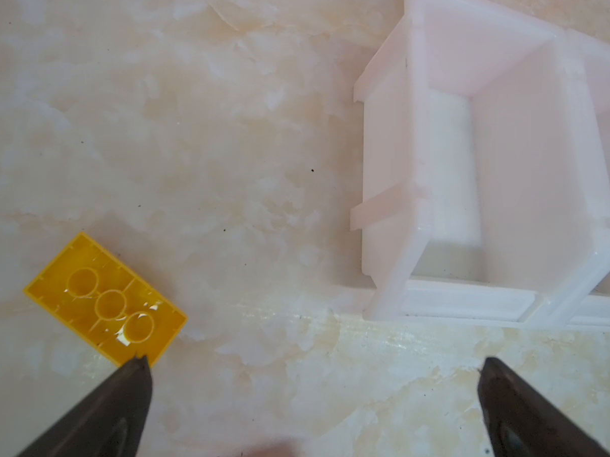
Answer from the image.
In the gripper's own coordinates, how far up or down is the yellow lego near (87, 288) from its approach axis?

0.025 m down

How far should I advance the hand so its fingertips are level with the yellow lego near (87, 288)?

Roughly 0.060 m

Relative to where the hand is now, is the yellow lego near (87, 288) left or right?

Left

